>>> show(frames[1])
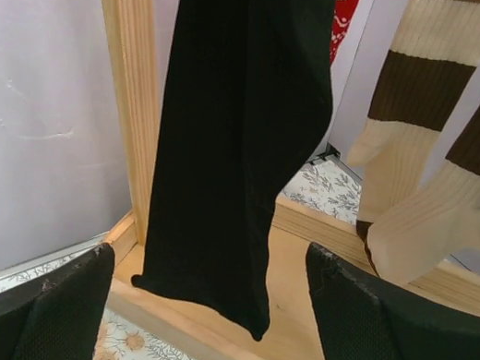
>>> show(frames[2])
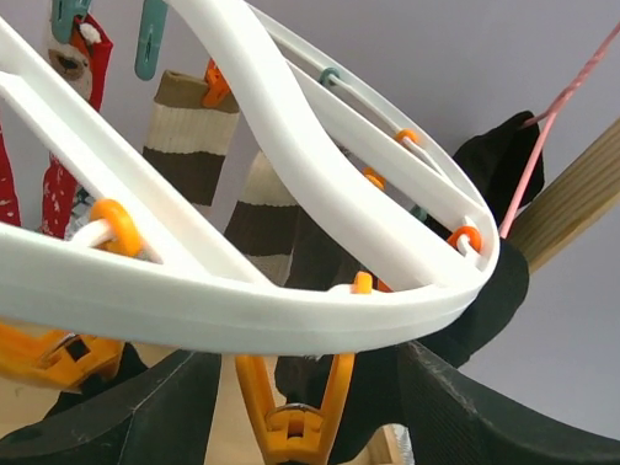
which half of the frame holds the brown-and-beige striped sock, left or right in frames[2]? Left.
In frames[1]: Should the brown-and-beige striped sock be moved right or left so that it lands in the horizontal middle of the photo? Left.
